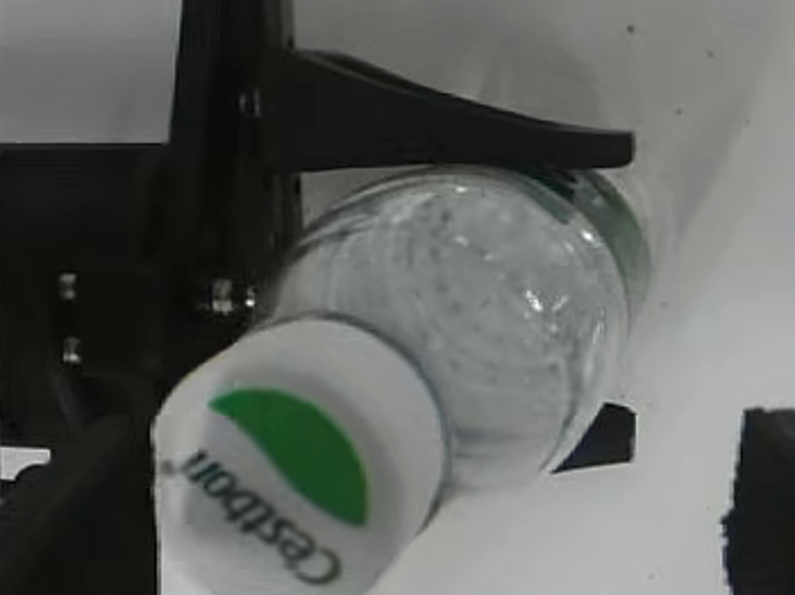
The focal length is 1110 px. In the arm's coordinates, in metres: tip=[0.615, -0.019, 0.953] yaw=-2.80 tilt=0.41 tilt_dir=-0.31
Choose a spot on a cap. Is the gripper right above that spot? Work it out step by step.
Cap: pixel (294, 468)
Where the gripper would land: (517, 411)
Offset right in the image ≈ -0.014 m
Offset up in the image ≈ 0.005 m, after correcting for the viewing angle (in raw pixels, the point is below the landing spot)
Image right, in the arm's axes = (cos(yaw), sin(yaw)) = (cos(-2.80), sin(-2.80)) = (-0.942, -0.335)
Image up, in the arm's axes = (-sin(yaw), cos(yaw)) = (0.335, -0.942)
Move = offset right · image right + offset up · image up = -0.014 · (-0.942, -0.335) + 0.005 · (0.335, -0.942) = (0.015, 0.000) m
New position = tip + move = (0.615, -0.019) + (0.015, 0.000) = (0.630, -0.019) m
Distance to move = √(0.015² + 0.000²) = 0.015 m
Lined up (within 0.02 m)? 0.015 < 0.02, so yes
